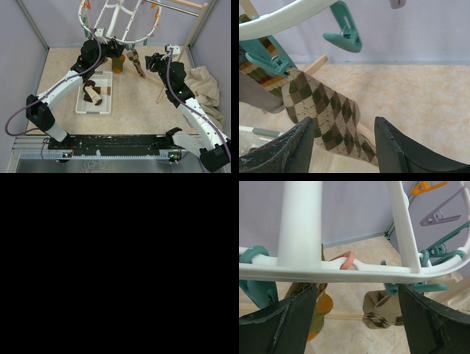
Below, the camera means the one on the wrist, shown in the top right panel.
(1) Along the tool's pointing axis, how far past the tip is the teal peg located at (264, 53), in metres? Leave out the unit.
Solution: 0.076
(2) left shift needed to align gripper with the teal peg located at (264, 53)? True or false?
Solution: true
